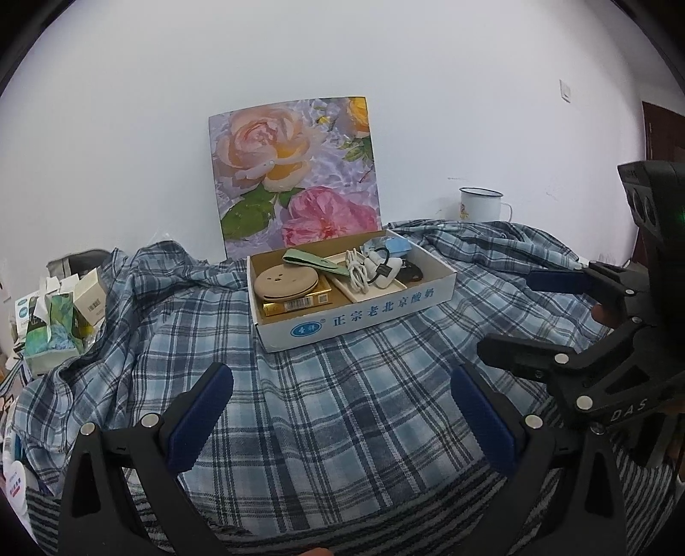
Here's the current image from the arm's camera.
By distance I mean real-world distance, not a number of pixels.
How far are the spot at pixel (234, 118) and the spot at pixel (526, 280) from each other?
19.6 inches or so.
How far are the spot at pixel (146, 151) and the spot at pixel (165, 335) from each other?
14.5 inches or so.
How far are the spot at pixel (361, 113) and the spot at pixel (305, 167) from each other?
6.0 inches or so.
